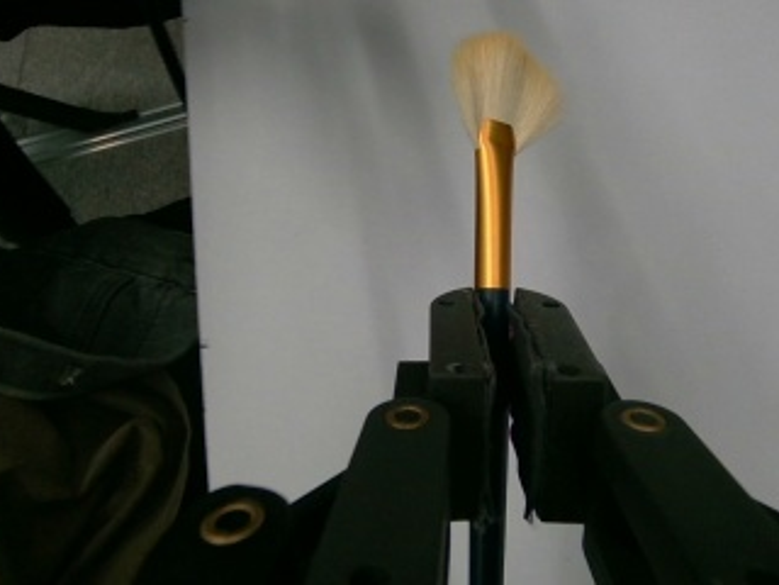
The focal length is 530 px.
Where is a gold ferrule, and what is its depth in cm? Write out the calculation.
Pixel: (495, 140)
Opposite edges: (490, 286), (496, 120)
Span in the image = √((496 − 490)² + (286 − 120)²) = 166 px
Real span ≈ 2.8 cm
Distance = focal length × real span / span in the image = 530 × 2.8 / 166 = 8.9 cm
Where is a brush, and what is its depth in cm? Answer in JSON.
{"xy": [507, 91], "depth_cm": 9.3}
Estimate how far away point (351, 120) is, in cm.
25.3
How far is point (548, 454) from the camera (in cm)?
7.2
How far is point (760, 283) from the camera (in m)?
0.192
